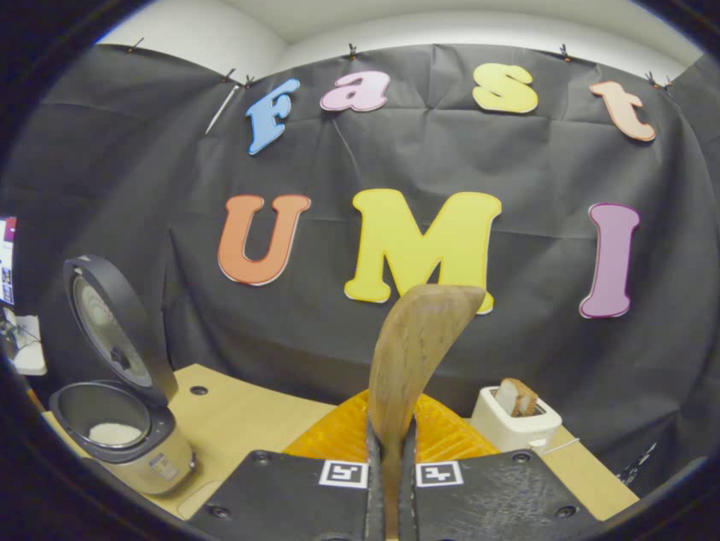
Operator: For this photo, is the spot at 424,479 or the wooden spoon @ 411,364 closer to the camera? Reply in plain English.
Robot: Going with the spot at 424,479.
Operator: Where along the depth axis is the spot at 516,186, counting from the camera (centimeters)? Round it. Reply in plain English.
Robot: Somewhere near 57 centimeters.
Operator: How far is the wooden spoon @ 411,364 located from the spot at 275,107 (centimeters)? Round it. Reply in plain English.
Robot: Best guess: 121 centimeters.
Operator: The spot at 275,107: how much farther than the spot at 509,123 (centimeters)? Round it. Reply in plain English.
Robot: Looks like 35 centimeters.
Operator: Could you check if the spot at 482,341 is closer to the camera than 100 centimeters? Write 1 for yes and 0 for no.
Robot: 1
